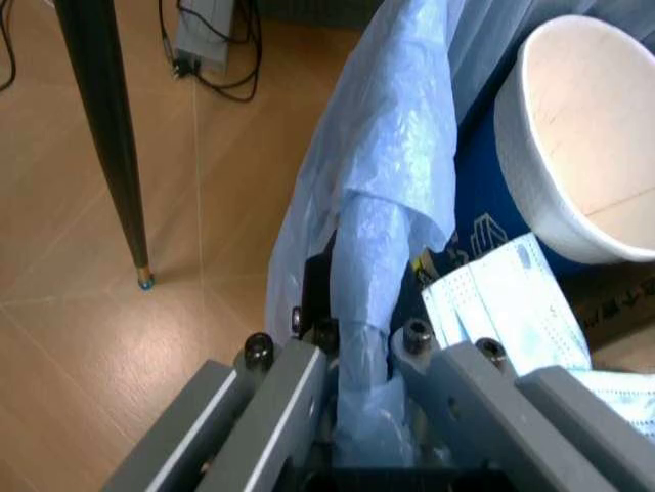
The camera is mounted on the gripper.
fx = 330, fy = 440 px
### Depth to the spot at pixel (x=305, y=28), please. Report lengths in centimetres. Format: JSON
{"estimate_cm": 101.6}

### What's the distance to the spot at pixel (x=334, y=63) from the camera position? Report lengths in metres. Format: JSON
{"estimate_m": 1.010}

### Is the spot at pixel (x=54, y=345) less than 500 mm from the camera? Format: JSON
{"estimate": false}

